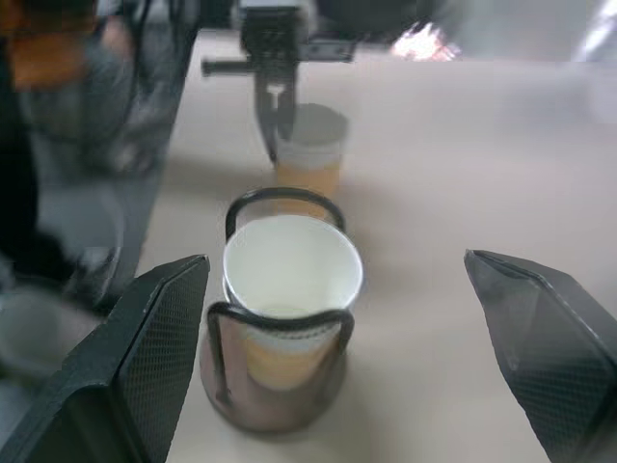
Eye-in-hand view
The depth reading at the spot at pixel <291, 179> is 13.5 inches.
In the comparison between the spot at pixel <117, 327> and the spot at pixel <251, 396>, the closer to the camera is the spot at pixel <117, 327>.
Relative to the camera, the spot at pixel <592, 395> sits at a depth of 2.4 inches.
